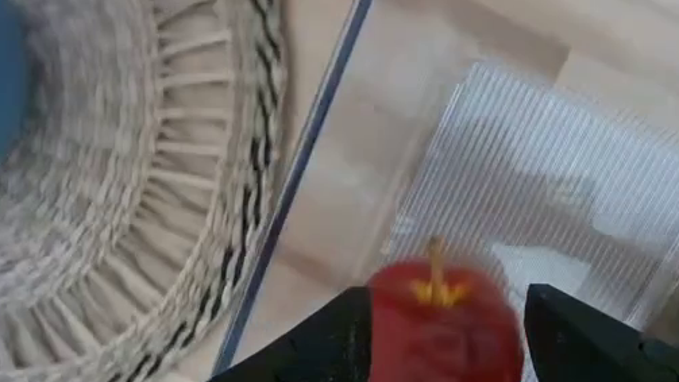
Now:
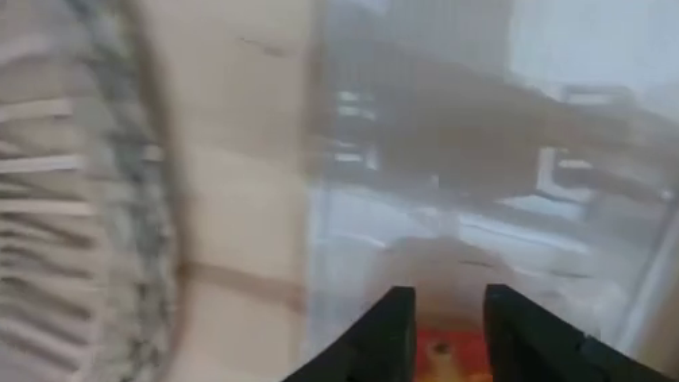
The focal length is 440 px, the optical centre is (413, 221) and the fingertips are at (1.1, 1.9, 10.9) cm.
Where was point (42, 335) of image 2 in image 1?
[135, 278]
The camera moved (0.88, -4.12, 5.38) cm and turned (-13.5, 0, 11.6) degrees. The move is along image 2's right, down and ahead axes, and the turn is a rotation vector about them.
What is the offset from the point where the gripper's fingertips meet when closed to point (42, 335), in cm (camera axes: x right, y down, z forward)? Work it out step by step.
In image 1: (135, 278)
Lens distortion: small
Without the rotation = (135, 278) rotated by (13.5, 0, -11.6) degrees = (146, 229)
Parallax in y = 229 − 335 = -106 px
Pixels from centre = 229 − 221 = 8 px
Depth = (focal length × move down − pixels from centre × move ahead) / parallax = (440 × (-4.12) − 8 × 5.38) / (-106) = (-1812.8 − 43.04) / (-106) = -1855.84 / (-106) = 17.5 cm
Right of the camera ≈ -15.0 cm
Down from the camera ≈ 4.6 cm
Offset = (right, down, depth) − fingertips = (-15.0, 4.6, 17.5) − (1.1, 1.9, 10.9) = (-16.1, 2.7, 6.6) cm
Is that point where the fingertips would close? no
